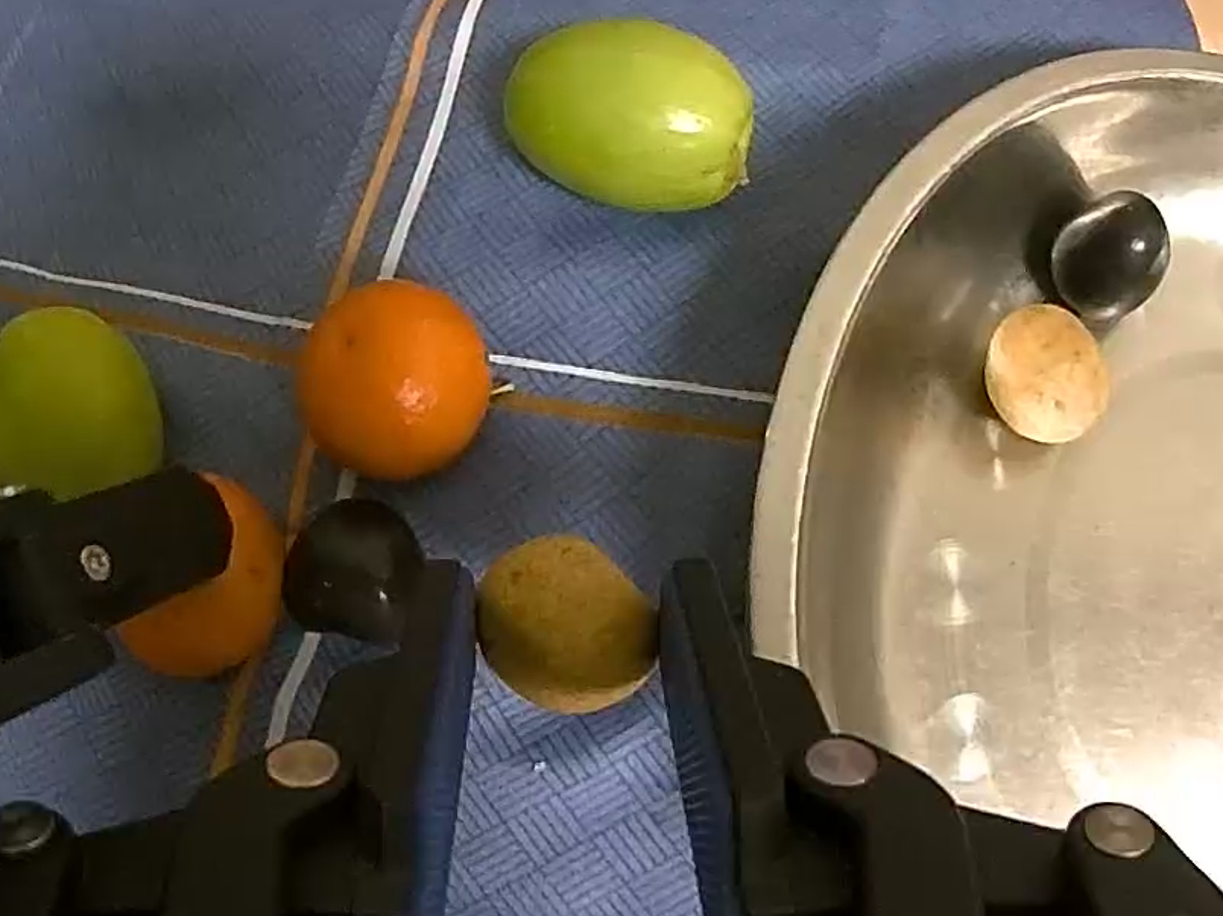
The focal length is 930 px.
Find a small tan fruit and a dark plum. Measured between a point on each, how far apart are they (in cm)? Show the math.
Small tan fruit: pixel (565, 622), depth ≈ 11.9 cm
Dark plum: pixel (1109, 252), depth ≈ 16.3 cm
Gap in the image plane ≈ 12.3 cm
Depth gap = 16.3 - 11.9 = 4.4 cm
Distance = √(gap in the image plane² + depth gap²) = √(12.3² + 4.4²) = 13.1 cm
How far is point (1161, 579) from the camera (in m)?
0.156
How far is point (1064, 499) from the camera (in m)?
0.164
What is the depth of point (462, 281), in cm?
19.2
